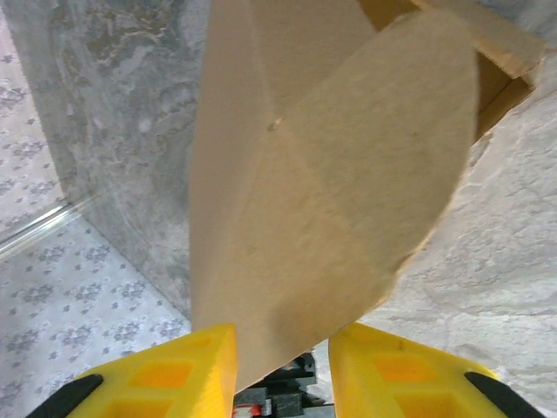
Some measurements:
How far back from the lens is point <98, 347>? ~64.8cm
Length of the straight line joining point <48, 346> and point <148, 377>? ~71.8cm
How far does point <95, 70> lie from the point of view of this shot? ~36.7cm
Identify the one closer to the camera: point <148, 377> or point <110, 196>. point <148, 377>
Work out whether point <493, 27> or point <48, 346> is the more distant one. point <48, 346>
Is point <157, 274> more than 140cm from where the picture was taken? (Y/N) N
